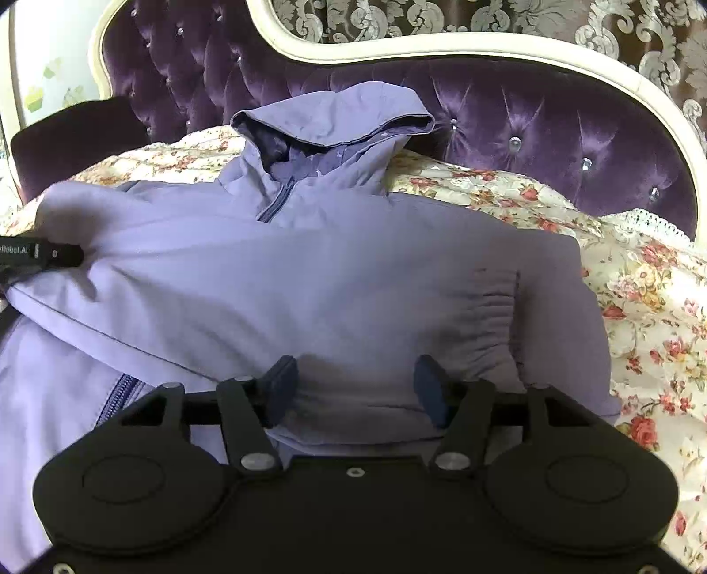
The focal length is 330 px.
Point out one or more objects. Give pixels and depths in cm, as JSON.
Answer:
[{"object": "purple tufted headboard", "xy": [530, 118], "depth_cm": 30.5}, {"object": "short zip", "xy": [276, 203], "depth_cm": 25.1}, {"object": "lilac hoodie", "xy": [309, 274], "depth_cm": 18.0}]

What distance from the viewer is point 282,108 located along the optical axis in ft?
1.150

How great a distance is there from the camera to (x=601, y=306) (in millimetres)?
176

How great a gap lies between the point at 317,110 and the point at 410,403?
14.67 inches

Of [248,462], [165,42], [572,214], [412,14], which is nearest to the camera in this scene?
[248,462]

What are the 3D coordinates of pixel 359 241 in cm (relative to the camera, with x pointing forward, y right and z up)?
(20.1, 0.0, 3.0)

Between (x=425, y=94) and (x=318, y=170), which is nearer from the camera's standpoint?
(x=318, y=170)

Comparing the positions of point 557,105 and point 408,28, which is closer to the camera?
point 557,105

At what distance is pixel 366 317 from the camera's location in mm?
156

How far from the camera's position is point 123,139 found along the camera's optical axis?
0.527m

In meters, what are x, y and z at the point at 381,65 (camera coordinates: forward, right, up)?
(0.388, 0.032, 0.322)

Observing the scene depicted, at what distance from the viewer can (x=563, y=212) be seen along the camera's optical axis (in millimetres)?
267

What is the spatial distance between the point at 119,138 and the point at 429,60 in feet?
2.101

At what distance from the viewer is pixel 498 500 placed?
0.043 metres

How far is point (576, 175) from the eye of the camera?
304 mm

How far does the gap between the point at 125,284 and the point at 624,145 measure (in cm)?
46.7

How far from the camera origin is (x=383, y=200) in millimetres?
241
